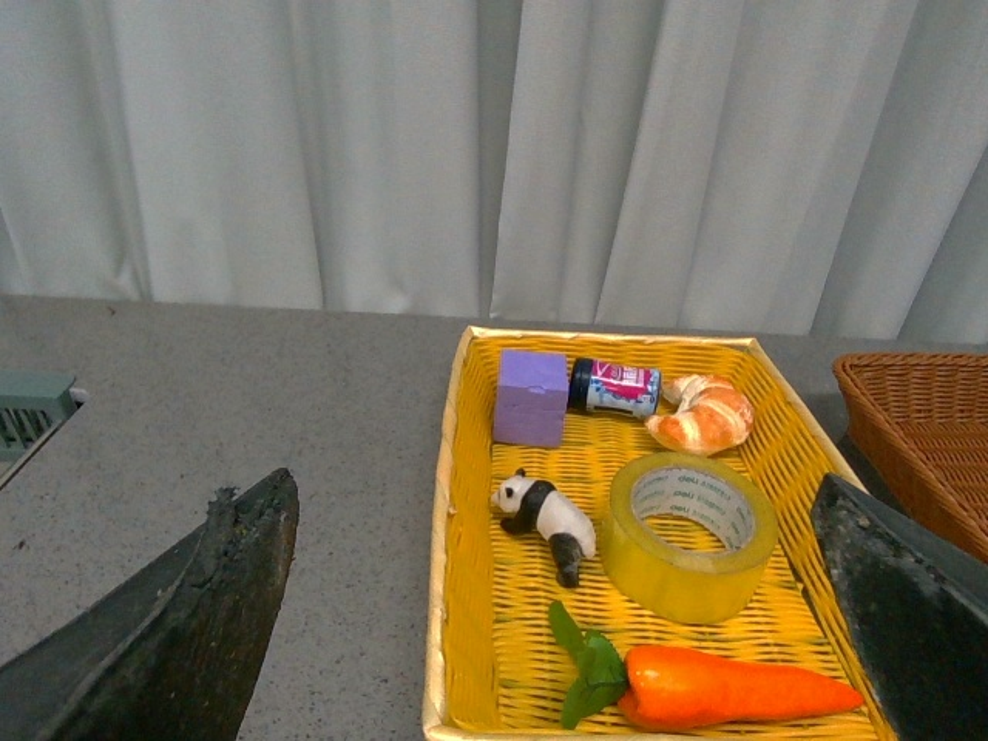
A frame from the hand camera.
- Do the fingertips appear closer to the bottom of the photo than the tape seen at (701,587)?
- No.
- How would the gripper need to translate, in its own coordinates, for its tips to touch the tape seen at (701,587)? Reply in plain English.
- About 4.6 in to the right, 9.0 in down and 7.1 in forward.
